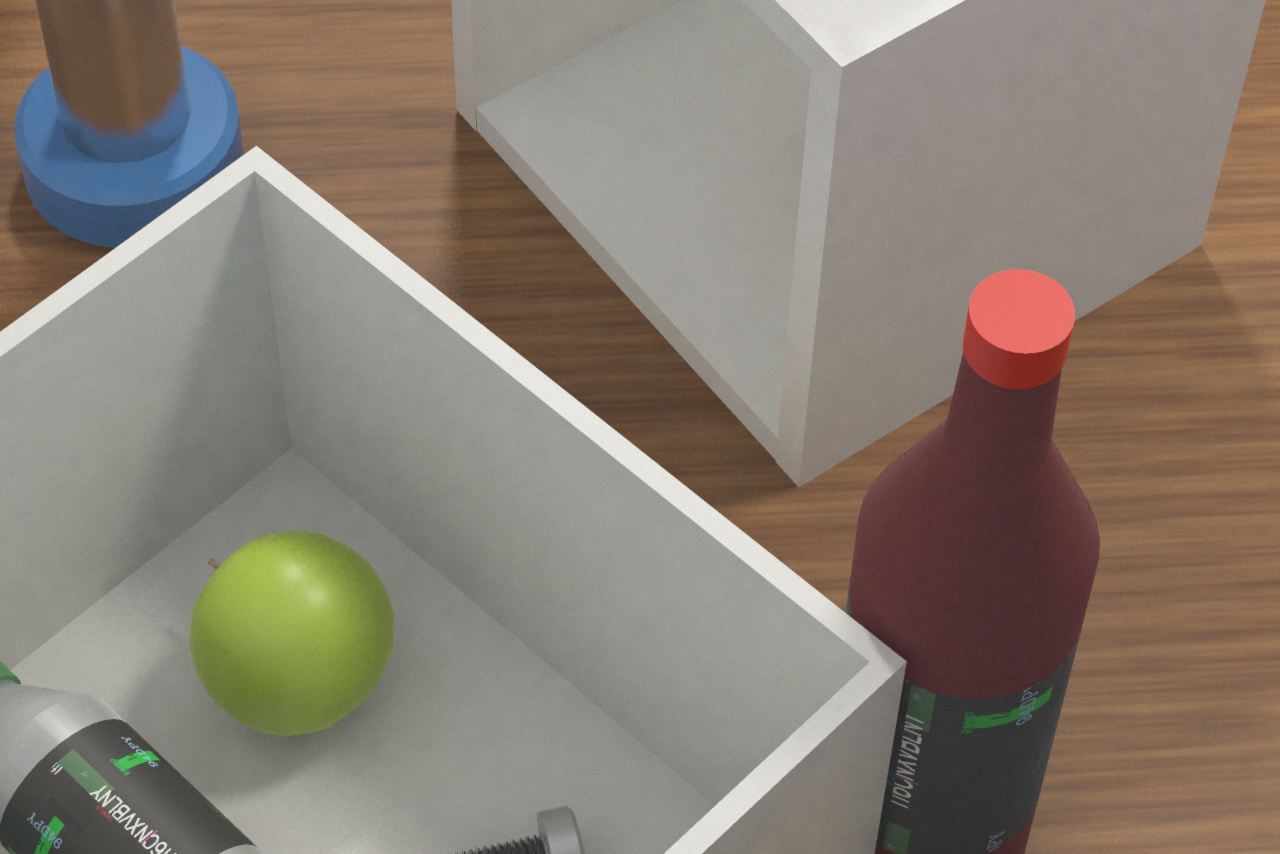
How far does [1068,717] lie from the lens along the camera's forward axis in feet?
3.72

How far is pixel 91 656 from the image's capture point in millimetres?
1138

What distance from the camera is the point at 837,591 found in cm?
116.3

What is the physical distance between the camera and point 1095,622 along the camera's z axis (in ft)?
3.80

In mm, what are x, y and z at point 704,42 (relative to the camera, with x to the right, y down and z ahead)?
(28, -165, 1306)

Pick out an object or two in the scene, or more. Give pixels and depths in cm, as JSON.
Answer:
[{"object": "bottle", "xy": [980, 582], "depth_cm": 92.3}]

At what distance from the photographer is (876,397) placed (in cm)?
117.8

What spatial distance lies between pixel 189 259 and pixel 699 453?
0.24 meters

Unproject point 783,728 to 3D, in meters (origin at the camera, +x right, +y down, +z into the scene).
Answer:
(0.048, 0.101, 1.022)

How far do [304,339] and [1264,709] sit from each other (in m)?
0.38

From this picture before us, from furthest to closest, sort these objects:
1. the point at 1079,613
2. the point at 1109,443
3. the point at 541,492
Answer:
the point at 1109,443 > the point at 541,492 > the point at 1079,613

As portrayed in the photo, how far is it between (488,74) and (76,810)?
1.290ft

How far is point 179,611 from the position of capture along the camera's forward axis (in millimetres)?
1150

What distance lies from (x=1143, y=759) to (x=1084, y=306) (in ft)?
0.67

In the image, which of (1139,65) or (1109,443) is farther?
(1109,443)

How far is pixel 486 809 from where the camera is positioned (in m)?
1.10

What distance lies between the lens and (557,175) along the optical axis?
126.2cm

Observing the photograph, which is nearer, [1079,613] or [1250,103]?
[1079,613]
